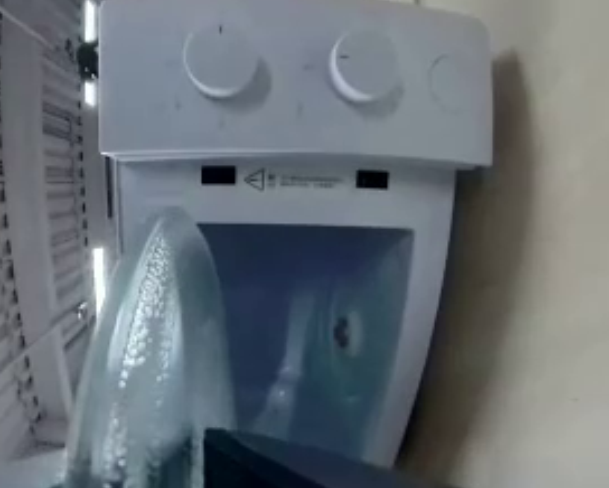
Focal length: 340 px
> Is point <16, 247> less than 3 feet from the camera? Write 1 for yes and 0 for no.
0
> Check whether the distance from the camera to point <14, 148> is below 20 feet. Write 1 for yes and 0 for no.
1
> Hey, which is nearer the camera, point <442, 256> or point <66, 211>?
point <442, 256>
